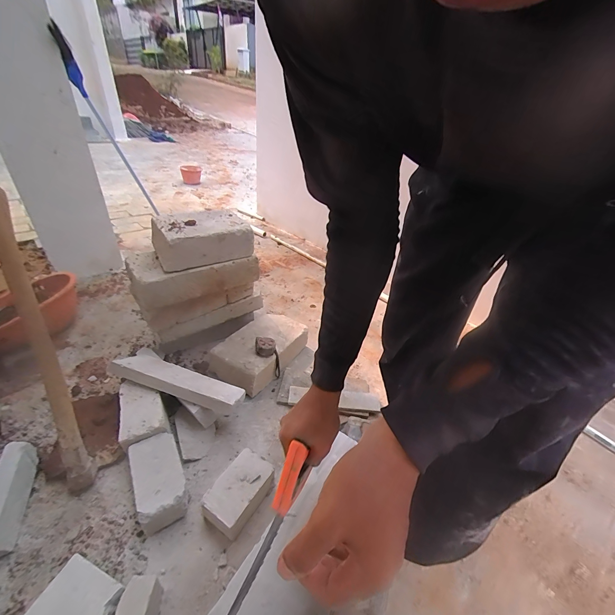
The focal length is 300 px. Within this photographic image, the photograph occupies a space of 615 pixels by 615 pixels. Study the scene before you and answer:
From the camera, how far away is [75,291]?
1256 mm

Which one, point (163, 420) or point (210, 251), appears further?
point (210, 251)

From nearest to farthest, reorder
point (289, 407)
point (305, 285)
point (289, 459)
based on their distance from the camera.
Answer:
point (289, 459) < point (289, 407) < point (305, 285)

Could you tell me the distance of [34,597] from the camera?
576mm

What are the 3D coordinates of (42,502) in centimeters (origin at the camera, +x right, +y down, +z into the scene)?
(-63.5, 46.7, 71.0)

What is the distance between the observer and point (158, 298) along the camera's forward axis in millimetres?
880

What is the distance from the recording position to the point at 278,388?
1.023 meters

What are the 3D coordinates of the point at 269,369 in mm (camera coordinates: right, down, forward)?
(-130, 211, 1011)

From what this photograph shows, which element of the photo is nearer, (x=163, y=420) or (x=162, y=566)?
(x=162, y=566)

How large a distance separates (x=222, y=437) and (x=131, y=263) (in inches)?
23.18

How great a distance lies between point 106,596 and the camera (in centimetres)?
53.1

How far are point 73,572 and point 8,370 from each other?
0.831 meters

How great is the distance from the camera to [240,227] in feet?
3.111

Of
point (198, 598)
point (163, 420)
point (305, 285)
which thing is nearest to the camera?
point (198, 598)

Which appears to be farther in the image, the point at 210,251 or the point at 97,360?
the point at 97,360

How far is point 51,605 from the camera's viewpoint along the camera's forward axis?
0.514 metres

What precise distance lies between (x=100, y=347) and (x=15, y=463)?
47.7cm

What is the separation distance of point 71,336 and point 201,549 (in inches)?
37.96

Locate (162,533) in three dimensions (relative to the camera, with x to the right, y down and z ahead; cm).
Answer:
(-33.0, 51.6, 67.7)

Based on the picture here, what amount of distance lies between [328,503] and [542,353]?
0.177 m

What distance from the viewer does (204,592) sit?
59.3 cm

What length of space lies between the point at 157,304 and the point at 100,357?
0.398 metres

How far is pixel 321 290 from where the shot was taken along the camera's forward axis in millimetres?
1624
